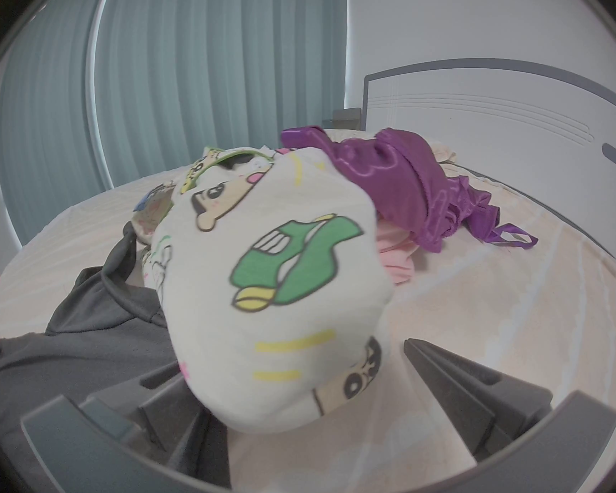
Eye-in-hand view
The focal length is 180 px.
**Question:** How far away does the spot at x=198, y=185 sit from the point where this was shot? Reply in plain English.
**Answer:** The depth of the spot at x=198, y=185 is 11.6cm.

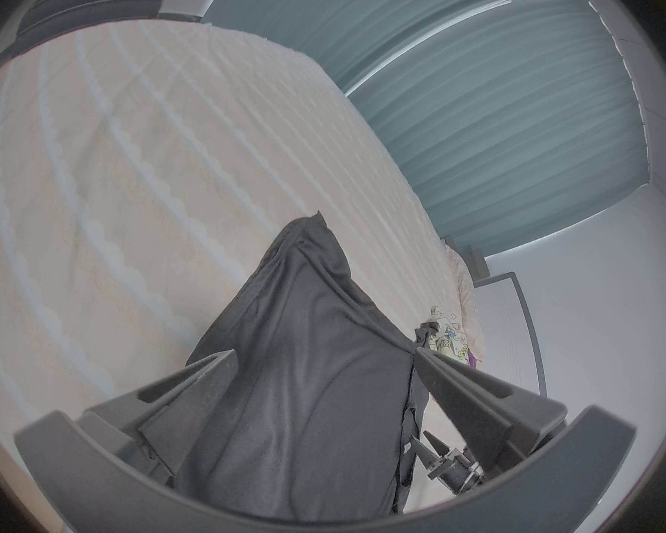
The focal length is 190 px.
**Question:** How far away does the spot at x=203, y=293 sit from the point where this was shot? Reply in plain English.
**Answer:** The depth of the spot at x=203, y=293 is 15.6cm.

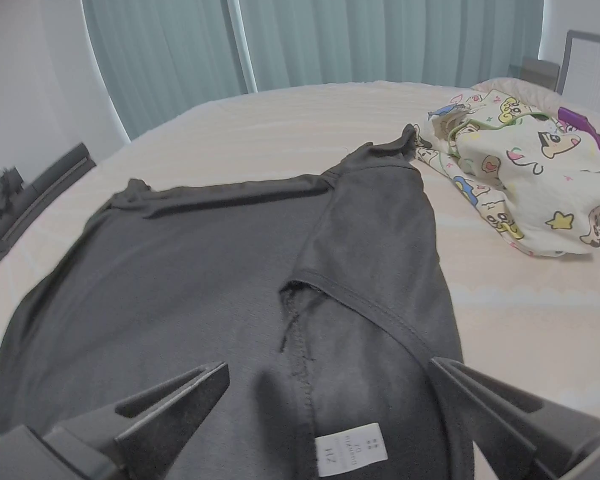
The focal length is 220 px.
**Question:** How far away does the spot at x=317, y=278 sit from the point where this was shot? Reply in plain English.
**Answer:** The depth of the spot at x=317, y=278 is 14.8cm.

